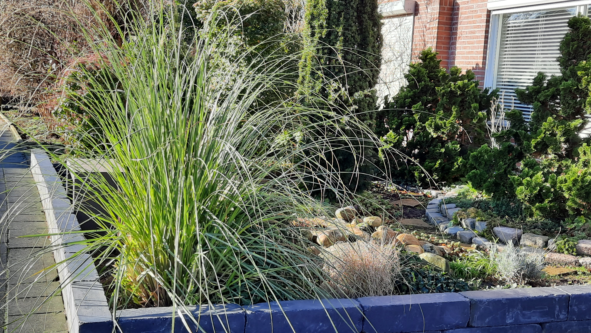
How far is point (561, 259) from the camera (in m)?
3.42
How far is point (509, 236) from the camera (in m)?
3.84
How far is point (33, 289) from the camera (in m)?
2.55
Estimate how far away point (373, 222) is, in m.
3.81
